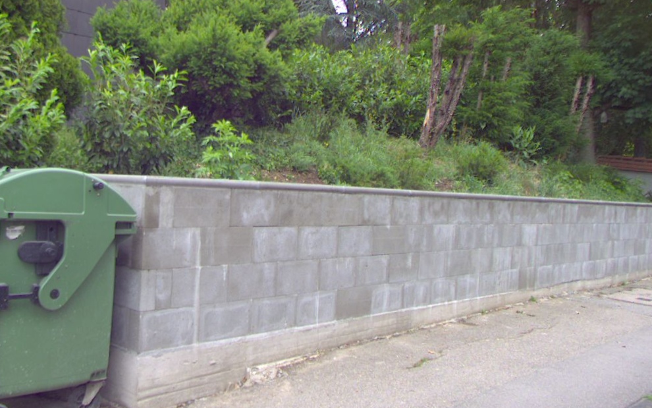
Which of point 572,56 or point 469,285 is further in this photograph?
point 572,56

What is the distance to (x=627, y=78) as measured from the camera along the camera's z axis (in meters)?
19.3

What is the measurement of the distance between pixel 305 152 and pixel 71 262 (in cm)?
519

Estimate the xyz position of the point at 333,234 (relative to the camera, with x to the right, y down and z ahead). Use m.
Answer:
(0.05, 0.23, 5.35)

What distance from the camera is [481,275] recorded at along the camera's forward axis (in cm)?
739

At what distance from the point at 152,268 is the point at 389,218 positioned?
2.61 meters

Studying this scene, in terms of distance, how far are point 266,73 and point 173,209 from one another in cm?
371

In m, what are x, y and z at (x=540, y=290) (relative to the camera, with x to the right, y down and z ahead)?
(2.53, 1.00, 8.59)

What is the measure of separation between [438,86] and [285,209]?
9.40 metres

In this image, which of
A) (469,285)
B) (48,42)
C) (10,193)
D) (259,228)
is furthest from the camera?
(469,285)

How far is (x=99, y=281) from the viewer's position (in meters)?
3.61

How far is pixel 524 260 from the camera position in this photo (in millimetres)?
8196

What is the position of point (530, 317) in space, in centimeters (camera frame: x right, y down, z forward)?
(205, 112, 728)

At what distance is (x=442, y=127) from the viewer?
470 inches

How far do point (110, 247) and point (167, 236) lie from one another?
44 centimetres

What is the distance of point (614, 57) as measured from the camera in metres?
19.8

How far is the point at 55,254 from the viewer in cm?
332

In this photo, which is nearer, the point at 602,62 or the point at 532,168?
the point at 532,168

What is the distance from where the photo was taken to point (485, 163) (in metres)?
10.8

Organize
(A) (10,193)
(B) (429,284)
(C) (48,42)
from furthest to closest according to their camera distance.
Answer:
(B) (429,284) > (C) (48,42) > (A) (10,193)

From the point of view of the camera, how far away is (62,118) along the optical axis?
488 cm

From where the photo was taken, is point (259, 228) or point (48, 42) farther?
point (48, 42)

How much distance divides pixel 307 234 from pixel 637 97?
17.2m
